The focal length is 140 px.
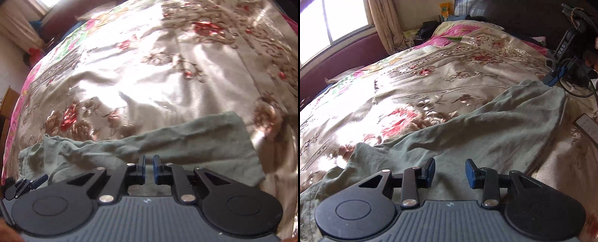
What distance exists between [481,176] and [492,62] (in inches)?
21.21

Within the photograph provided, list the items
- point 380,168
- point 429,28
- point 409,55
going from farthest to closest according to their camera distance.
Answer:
point 429,28 → point 409,55 → point 380,168

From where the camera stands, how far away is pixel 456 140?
0.226 meters

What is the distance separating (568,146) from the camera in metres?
0.182

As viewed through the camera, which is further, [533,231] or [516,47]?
[516,47]

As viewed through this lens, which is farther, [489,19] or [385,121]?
[489,19]

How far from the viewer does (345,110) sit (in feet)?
1.221

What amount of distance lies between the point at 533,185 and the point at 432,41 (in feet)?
3.288

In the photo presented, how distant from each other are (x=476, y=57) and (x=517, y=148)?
19.89 inches

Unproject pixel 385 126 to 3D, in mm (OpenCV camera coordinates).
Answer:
(-144, -4, 288)

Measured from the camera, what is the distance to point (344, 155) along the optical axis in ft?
0.795

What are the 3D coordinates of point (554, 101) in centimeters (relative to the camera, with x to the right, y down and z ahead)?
(26.4, -7.1, 27.4)

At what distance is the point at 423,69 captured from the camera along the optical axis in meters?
0.524

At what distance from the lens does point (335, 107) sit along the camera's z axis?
0.422m

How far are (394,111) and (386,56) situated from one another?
1.769 metres

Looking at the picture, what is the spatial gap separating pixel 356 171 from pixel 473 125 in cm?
21.3

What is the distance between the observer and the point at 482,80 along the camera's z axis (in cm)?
40.5

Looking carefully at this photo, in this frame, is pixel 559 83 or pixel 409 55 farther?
pixel 409 55

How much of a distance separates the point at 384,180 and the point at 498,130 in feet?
0.685

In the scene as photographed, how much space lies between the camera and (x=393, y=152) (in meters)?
0.221

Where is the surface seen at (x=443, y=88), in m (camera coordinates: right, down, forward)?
(-0.019, -0.118, 0.393)

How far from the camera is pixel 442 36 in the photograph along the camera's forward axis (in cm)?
81.4

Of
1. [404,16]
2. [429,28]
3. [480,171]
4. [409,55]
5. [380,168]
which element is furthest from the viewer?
[404,16]
